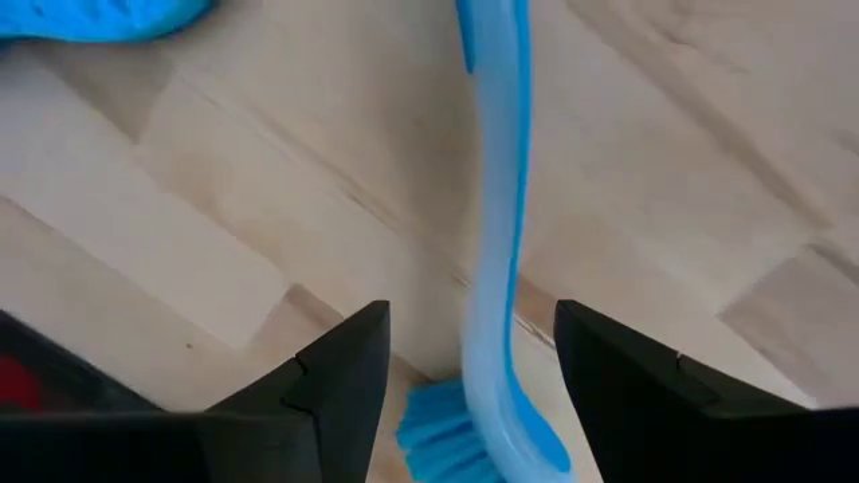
From the jaws, how far left or right is the bright blue sponge at pixel (x=73, y=20)?
1. right by 10.9 cm
2. left by 10.9 cm
Answer: 2. left by 10.9 cm
To get the bright blue sponge at pixel (x=73, y=20) straight ahead of the gripper, up or down in its camera view?
1. up
2. down
Answer: 1. up
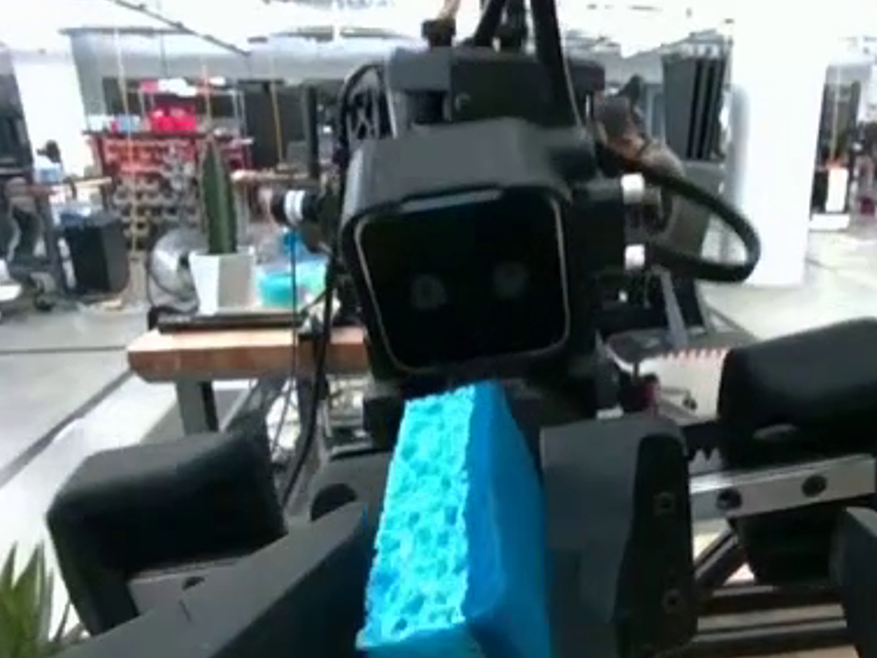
From the jaws, how far left or right is the blue sponge?
1. right by 2.1 cm
2. left by 2.1 cm
Answer: 2. left by 2.1 cm
